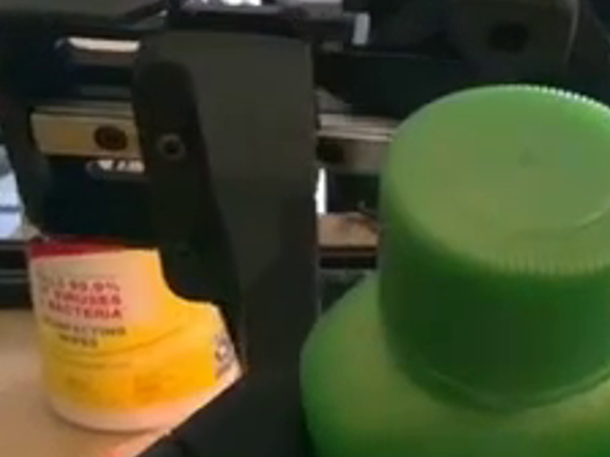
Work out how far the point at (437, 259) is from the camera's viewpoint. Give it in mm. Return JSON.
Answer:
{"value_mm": 63}
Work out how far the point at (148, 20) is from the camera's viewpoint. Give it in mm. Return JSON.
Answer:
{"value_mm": 150}
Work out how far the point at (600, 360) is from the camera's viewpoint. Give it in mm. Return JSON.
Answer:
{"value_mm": 67}
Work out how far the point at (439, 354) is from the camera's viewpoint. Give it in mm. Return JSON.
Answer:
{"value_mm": 68}
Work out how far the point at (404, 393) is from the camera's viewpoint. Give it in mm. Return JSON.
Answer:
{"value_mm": 73}
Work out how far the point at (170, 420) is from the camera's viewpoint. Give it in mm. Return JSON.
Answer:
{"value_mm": 475}
